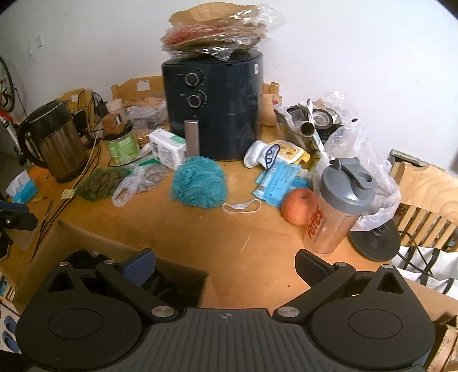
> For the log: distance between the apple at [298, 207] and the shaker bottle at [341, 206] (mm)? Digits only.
141
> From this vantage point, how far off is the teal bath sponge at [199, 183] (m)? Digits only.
0.427
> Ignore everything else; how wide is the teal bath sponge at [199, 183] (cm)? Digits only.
11.8
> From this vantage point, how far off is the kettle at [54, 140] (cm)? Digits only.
49.3
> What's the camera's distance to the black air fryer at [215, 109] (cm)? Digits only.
47.2
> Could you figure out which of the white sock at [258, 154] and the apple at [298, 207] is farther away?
white sock
